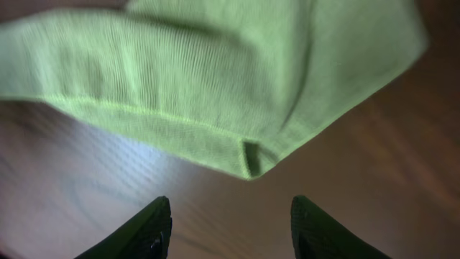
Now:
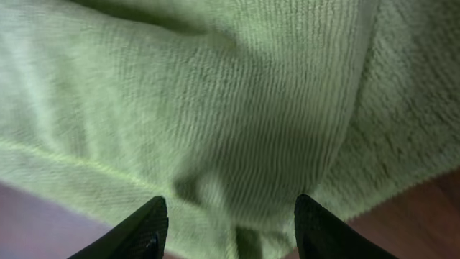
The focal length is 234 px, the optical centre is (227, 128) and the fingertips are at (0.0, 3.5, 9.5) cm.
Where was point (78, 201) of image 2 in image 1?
[150, 137]
